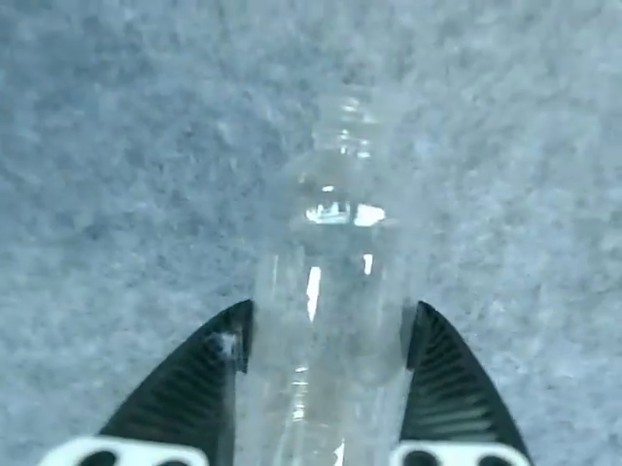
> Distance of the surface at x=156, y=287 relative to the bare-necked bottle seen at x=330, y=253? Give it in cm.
approx. 5.4 centimeters
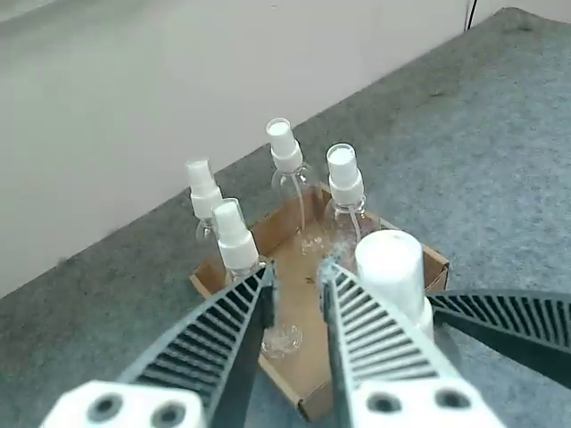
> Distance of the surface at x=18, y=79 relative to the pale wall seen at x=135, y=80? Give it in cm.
approx. 10.2 centimeters
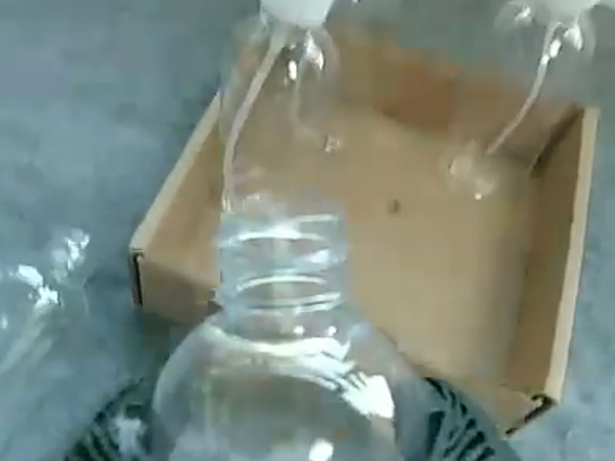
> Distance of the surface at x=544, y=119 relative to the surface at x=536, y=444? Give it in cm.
approx. 14.0 centimeters
